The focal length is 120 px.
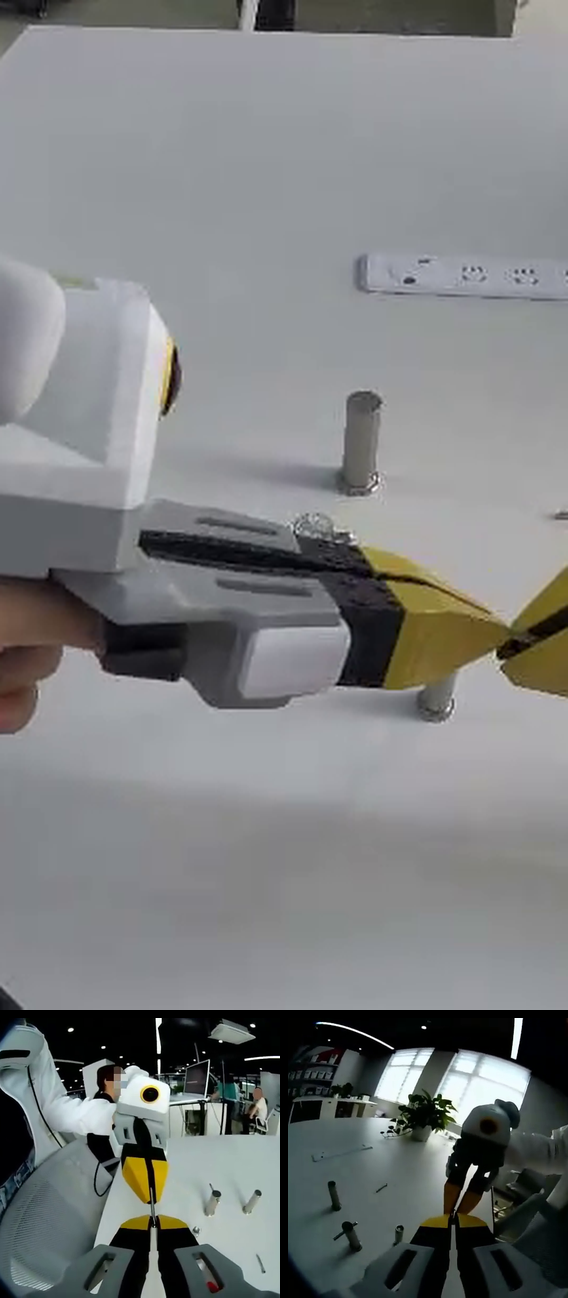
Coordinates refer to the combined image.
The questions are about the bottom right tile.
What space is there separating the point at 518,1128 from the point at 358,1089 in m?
5.87

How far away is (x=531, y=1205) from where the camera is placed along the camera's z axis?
0.22 metres

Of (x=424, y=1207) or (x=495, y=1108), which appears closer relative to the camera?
(x=495, y=1108)

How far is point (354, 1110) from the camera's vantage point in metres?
2.92

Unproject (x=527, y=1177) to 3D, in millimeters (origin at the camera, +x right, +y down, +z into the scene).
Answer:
(1587, 317, 1490)

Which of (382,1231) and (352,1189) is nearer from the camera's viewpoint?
(382,1231)

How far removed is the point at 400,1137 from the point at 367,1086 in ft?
15.03

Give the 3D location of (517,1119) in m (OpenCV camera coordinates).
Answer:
(0.135, -0.062, 0.147)

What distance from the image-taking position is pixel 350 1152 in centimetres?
43.8

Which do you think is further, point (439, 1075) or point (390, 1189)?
point (439, 1075)

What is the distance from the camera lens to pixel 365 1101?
9.328 feet

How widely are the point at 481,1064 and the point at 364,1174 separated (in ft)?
9.55

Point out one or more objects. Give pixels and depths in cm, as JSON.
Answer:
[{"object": "loose cotter pin", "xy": [380, 1188], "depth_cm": 32.5}]

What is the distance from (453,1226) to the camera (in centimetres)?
27.1

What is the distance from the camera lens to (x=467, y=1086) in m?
2.20

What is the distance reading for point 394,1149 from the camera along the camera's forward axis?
0.60 m

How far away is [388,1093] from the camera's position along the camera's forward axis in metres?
3.39

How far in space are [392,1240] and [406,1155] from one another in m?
0.43
